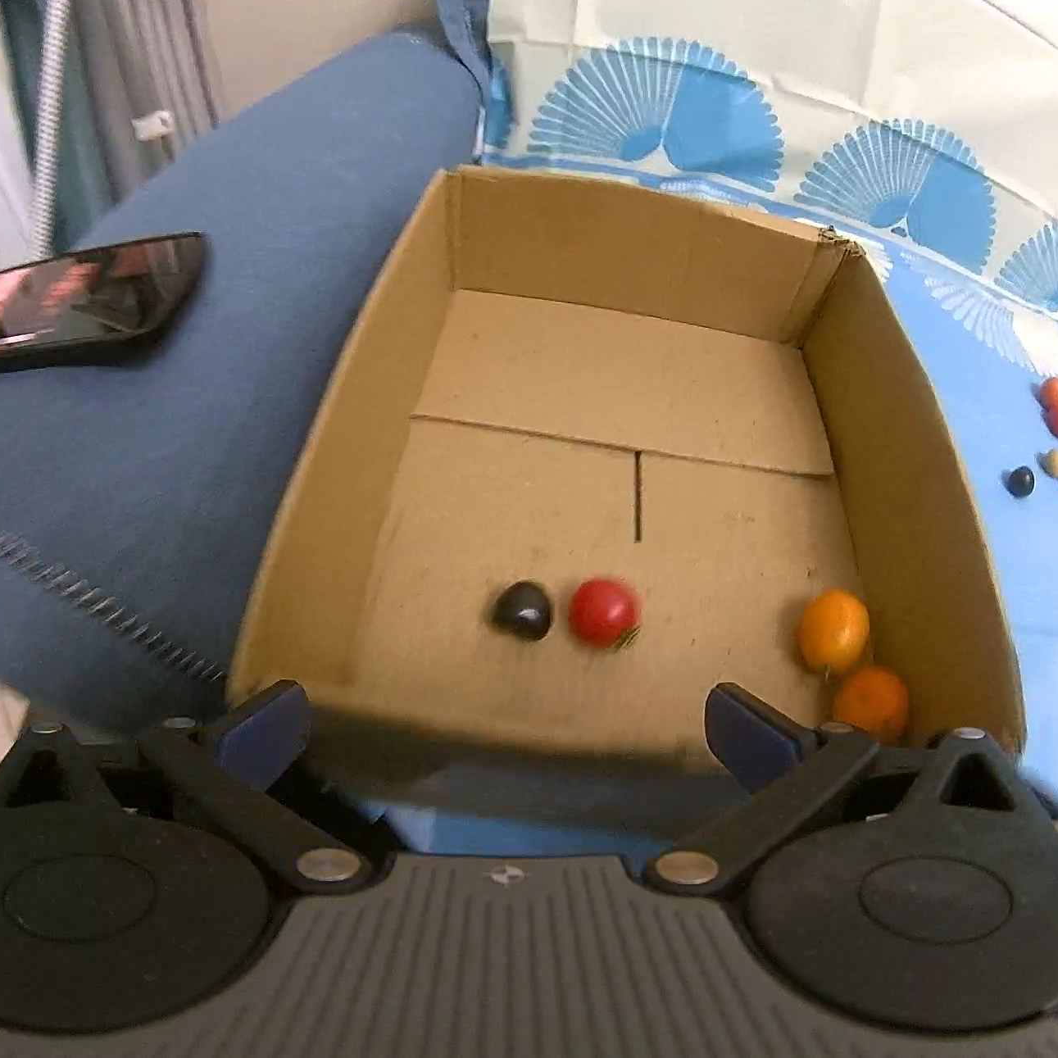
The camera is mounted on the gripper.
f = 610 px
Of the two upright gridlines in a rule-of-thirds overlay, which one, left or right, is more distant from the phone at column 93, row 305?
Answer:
right
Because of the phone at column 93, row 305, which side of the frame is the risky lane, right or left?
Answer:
left
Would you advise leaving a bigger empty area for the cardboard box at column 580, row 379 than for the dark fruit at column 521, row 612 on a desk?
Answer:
yes
